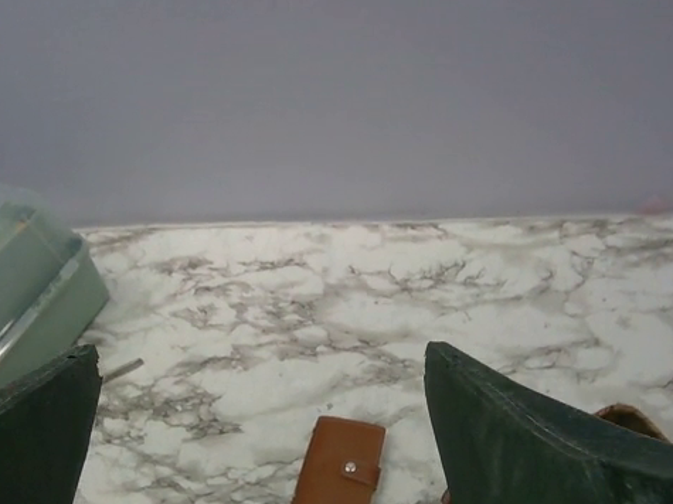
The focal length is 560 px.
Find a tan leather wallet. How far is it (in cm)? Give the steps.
Position in the image: (340, 469)
Edge pixels: (304, 460), (377, 481)
Span in pixels = √((377 − 304)² + (481 − 460)²) = 76 px
True span ≈ 7.8 cm
Depth = focal length × true span / span in pixels = 560 × 7.8 / 76 = 57.5 cm
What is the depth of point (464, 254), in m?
0.72
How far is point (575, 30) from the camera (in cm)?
54.2
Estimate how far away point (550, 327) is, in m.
0.63
